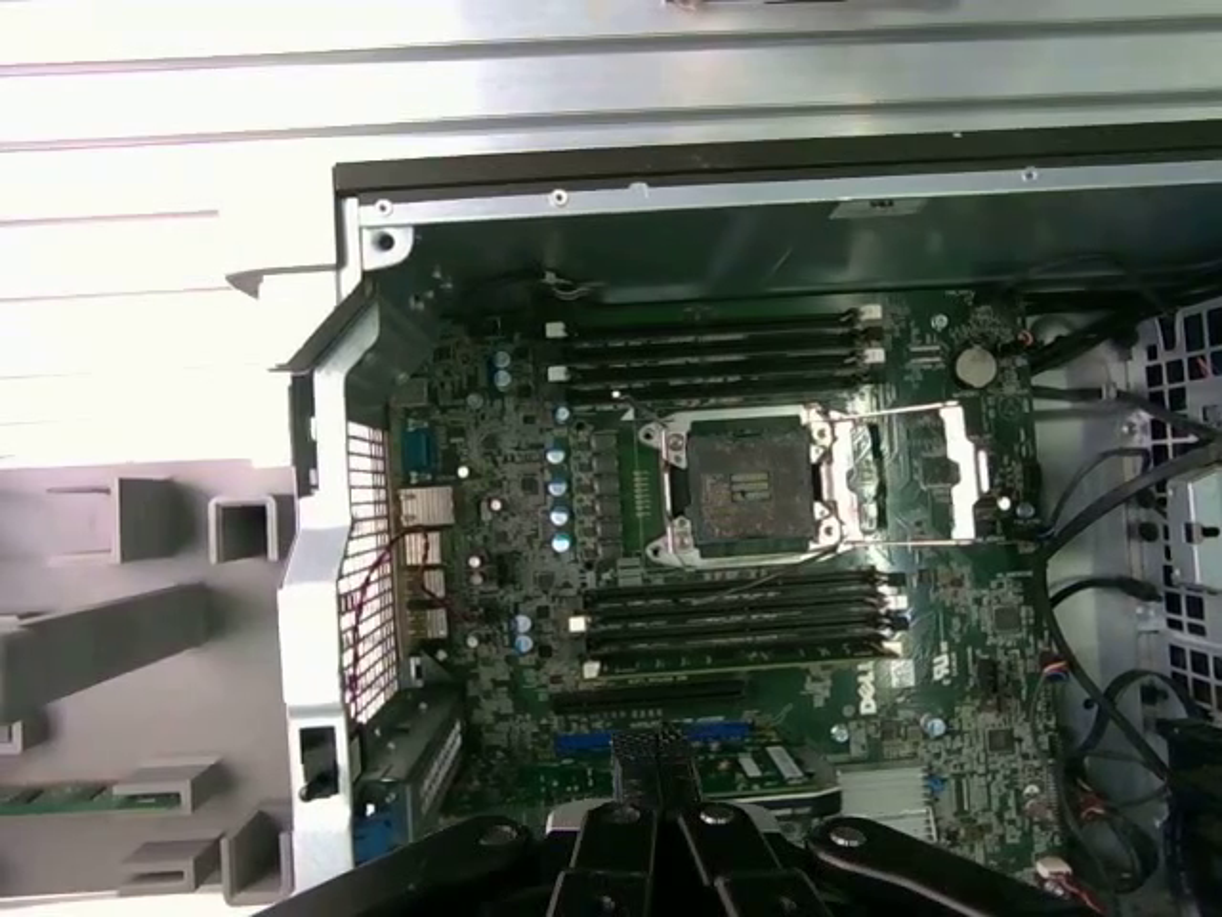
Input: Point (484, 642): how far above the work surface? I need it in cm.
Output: It's 1.6 cm up.
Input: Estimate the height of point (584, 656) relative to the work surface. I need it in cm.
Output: Its height is 2.0 cm.
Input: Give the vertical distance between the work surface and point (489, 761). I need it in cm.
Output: Its height is 1.7 cm.
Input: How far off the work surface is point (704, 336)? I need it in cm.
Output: Its height is 1.8 cm.
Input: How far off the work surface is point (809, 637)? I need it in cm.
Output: Its height is 1.8 cm.
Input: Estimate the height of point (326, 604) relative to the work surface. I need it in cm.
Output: Its height is 16.6 cm.
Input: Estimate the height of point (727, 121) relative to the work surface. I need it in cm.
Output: It's 0.0 cm up.
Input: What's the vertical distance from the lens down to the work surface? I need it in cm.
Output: The camera is at 37.8 cm.
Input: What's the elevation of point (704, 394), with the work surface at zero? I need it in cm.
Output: Its height is 1.8 cm.
